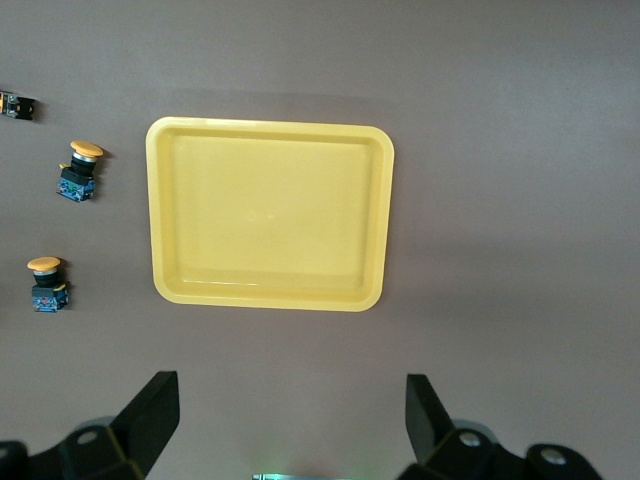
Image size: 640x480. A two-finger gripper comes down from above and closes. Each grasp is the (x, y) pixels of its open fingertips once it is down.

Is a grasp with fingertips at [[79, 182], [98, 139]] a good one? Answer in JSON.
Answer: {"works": false, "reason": "finger_hits_object"}

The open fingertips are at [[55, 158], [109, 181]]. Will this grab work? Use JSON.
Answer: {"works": true}

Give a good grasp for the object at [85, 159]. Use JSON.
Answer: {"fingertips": [[61, 160], [103, 179]]}

